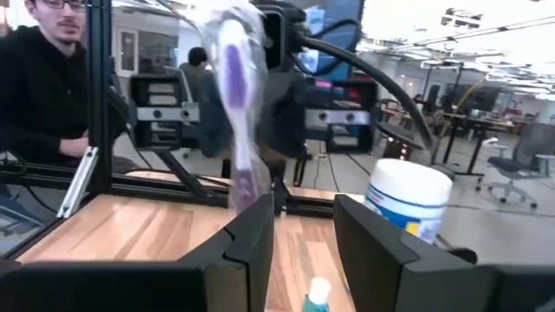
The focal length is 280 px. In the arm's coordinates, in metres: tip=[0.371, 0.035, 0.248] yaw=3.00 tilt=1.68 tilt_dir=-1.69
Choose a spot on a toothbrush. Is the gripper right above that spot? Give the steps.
Toothbrush: at (236, 73)
Spot straight below the gripper: below the image
Error right in the image: about -0.032 m
Error up in the image: about 0.003 m
Image right, in the arm's axes = (cos(yaw), sin(yaw)) = (cos(3.00), sin(3.00)) = (-0.990, 0.141)
Image up, in the arm's axes = (-sin(yaw), cos(yaw)) = (-0.141, -0.990)
Move = error right * image right + error up * image up = -0.032 * (-0.990, 0.141) + 0.003 * (-0.141, -0.990) = (0.031, -0.007) m
Goal = tip + move = (0.371, 0.035) + (0.031, -0.007) = (0.402, 0.028) m
Distance to move = sqrt(0.031^2 + (-0.007)^2) = 0.032 m
Lined up (within 0.02 m)? 0.032 >= 0.02, so no
